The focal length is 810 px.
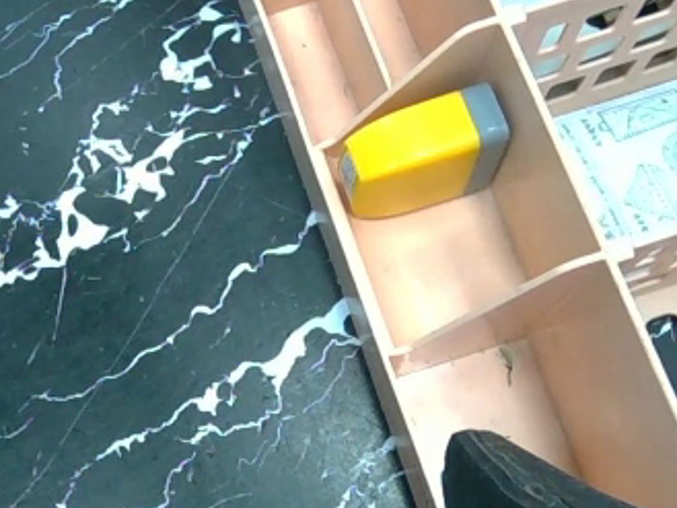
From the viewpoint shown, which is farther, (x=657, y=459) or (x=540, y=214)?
(x=540, y=214)

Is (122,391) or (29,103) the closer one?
(122,391)

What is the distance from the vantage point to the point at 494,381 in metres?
0.308

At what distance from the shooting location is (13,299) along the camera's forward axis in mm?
315

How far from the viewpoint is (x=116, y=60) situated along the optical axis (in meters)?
0.354

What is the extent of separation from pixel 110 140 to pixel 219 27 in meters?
0.069

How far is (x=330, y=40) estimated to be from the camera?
1.137 feet

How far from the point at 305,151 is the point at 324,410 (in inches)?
3.81

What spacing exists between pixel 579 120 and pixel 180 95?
162mm

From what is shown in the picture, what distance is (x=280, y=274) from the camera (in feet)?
1.058

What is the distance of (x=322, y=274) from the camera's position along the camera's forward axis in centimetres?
32.3

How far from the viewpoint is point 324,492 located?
294 mm

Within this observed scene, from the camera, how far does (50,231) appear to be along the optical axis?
32.6 centimetres

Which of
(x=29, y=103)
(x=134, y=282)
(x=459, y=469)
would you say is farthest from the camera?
(x=29, y=103)

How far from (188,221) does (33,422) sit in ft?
0.331

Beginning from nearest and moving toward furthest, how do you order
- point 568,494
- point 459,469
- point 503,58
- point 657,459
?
1. point 568,494
2. point 459,469
3. point 657,459
4. point 503,58

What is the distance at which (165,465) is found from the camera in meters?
0.295

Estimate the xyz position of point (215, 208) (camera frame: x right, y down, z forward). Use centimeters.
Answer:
(-5.1, -1.8, 33.1)

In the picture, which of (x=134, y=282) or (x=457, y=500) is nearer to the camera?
(x=457, y=500)

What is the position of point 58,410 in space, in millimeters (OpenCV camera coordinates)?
(-108, 60, 300)

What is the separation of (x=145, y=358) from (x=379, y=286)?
0.095 m

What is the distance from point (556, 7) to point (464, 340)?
0.108m

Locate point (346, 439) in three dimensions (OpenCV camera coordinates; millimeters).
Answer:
(3, 70, 301)
